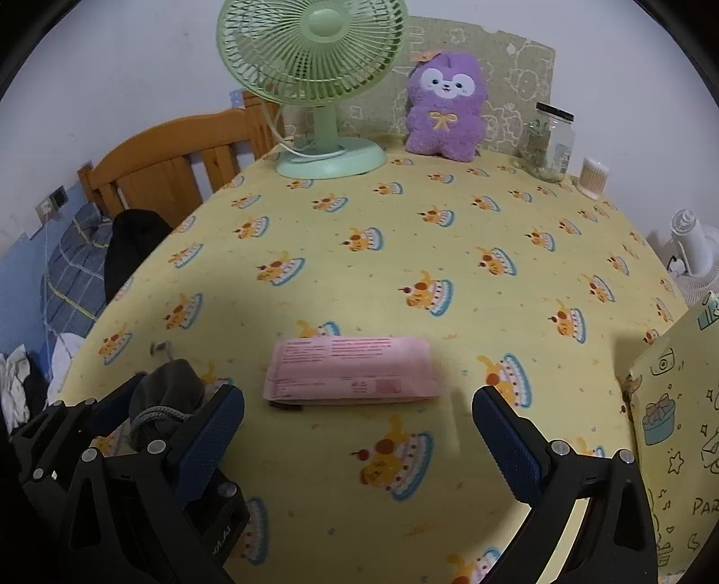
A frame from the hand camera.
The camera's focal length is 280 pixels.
[request] From which side should air be blown at the jar to move it toward the photo's middle, right or left?
A) right
B) left
[reply] A) right
[request] Someone told to hand over the left one of the jar and the pink packet @ <320, 369>, as seen in this photo, gives the jar. Was that wrong?
A) yes
B) no
[reply] A) yes
[request] If I exchange the positions of the pink packet @ <320, 369> and the purple plush toy, which way does the pink packet @ <320, 369> travel in this photo, right or left?
A) right
B) left
[reply] A) right
